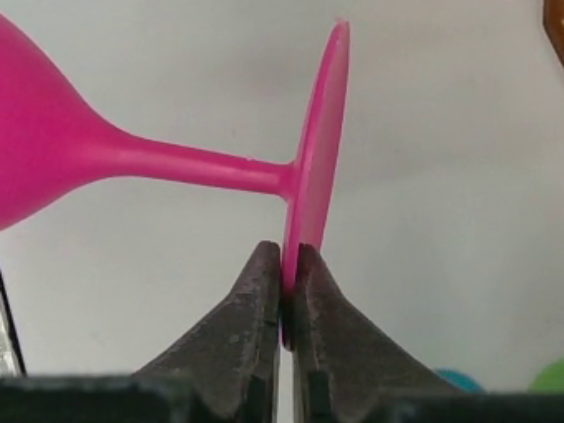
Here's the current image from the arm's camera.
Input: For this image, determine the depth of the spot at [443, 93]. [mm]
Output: 400 mm.
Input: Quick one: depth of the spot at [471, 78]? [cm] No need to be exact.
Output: 41 cm.
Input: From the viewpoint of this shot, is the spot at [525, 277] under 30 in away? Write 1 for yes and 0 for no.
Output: 1
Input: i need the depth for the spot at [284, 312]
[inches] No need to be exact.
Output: 4 in.
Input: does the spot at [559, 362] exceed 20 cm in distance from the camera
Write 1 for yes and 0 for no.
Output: 1
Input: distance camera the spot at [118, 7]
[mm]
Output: 353 mm.
